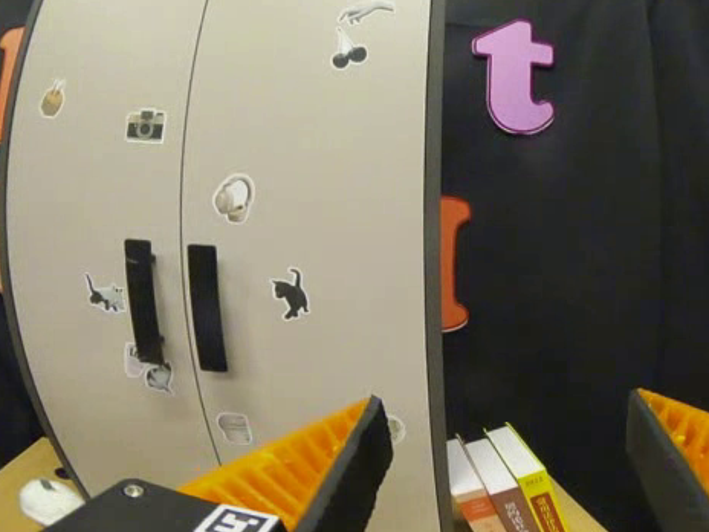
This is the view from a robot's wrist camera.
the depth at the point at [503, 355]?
The camera is 117.3 cm from the point at [503, 355].
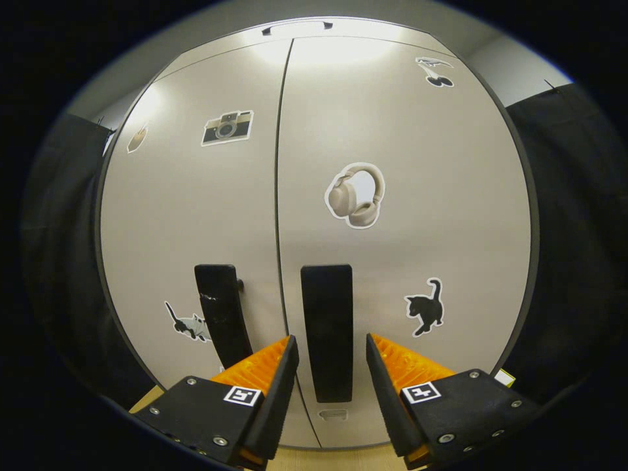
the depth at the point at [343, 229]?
The camera is 16.2 cm from the point at [343, 229].
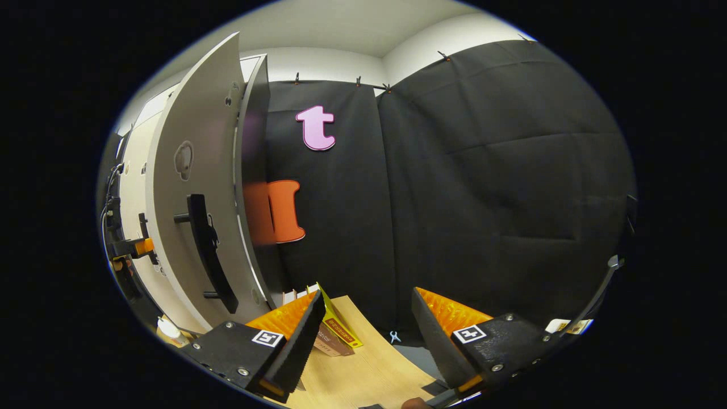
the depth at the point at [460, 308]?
The camera is 9.7 cm from the point at [460, 308].
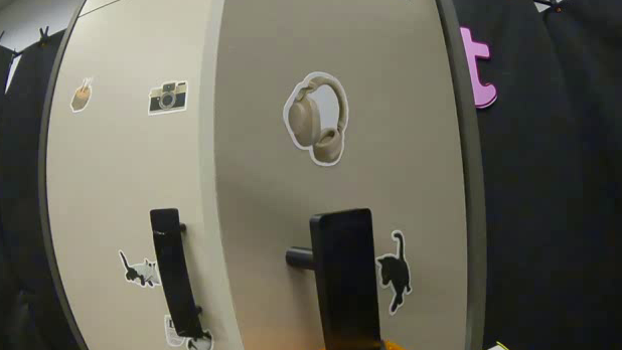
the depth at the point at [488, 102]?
The camera is 77.4 cm from the point at [488, 102].
